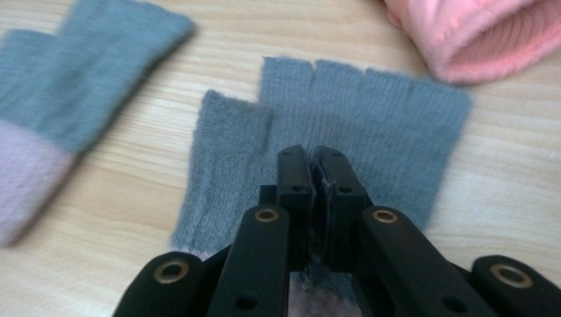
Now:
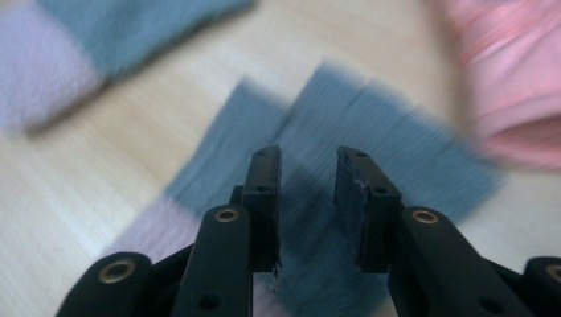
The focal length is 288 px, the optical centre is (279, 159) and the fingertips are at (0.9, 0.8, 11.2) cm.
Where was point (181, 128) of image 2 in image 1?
[171, 174]
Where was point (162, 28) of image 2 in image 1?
[112, 85]
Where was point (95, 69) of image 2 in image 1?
[64, 154]
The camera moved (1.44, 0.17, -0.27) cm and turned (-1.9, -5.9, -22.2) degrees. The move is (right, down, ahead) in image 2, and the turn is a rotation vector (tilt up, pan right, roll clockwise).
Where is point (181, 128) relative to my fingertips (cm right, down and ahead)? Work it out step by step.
Same point in image 1: (171, 174)
Lens distortion: small
Corrected for the turn = (171, 174) rotated by (1.9, 5.9, 22.2) degrees = (207, 129)
Parallax in x = 207 − 181 = 26 px
Pixels from centre = 207 − 279 = -72 px
Depth = (focal length × move right − pixels from centre × move ahead) ÷ parallax = (288 × 1.44 − (-72) × (-0.27)) ÷ 26 = (414.72 − 19.44) ÷ 26 = 395.28 ÷ 26 = 15.2 cm
Right of the camera = (x − centre x) × depth ÷ focal length = (181 − 279) × 15.2 ÷ 288 = -5.2 cm
Down from the camera = (y − centre y) × depth ÷ focal length = (128 − 159) × 15.2 ÷ 288 = -1.6 cm
Offset = (right, down, depth) − fingertips = (-5.2, -1.6, 15.2) − (0.9, 0.8, 11.2) = (-6.1, -2.4, 4.0) cm
Between the fingers? no
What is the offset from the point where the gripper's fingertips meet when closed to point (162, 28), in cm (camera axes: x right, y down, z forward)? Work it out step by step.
Same point in image 1: (112, 85)
Lens distortion: small
Corrected for the turn = (112, 85) rotated by (1.9, 5.9, 22.2) degrees = (187, 28)
Parallax in x = 187 − 162 = 25 px
Pixels from centre = 187 − 279 = -92 px
Depth = (focal length × move right − pixels from centre × move ahead) ÷ parallax = (288 × 1.44 − (-92) × (-0.27)) ÷ 25 = (414.72 − 24.84) ÷ 25 = 389.88 ÷ 25 = 15.6 cm
Right of the camera = (x − centre x) × depth ÷ focal length = (162 − 279) × 15.6 ÷ 288 = -6.3 cm
Down from the camera = (y − centre y) × depth ÷ focal length = (28 − 159) × 15.6 ÷ 288 = -7.1 cm
Offset = (right, down, depth) − fingertips = (-6.3, -7.1, 15.6) − (0.9, 0.8, 11.2) = (-7.2, -7.9, 4.4) cm
Between the fingers? no
